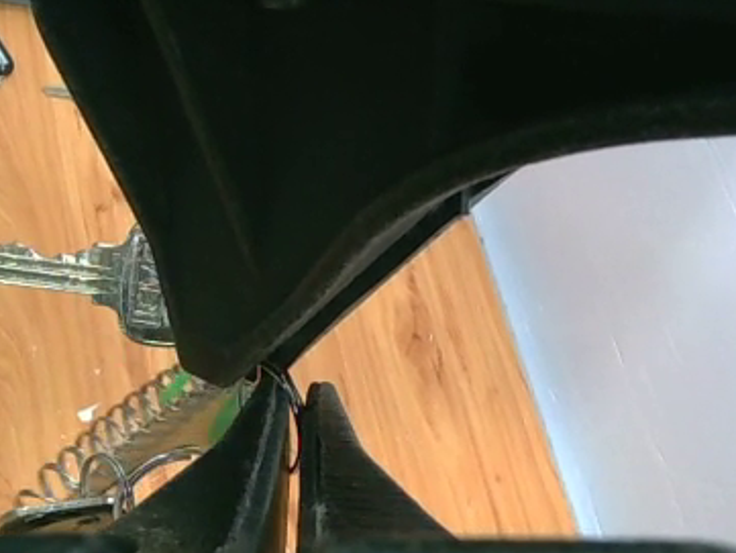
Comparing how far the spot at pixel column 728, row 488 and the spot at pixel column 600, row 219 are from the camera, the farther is the spot at pixel column 600, row 219.
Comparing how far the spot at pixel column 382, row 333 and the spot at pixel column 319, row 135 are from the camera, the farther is the spot at pixel column 382, row 333.
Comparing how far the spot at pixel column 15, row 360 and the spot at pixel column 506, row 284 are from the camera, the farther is the spot at pixel column 506, row 284.
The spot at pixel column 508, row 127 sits 0.07 m from the camera.
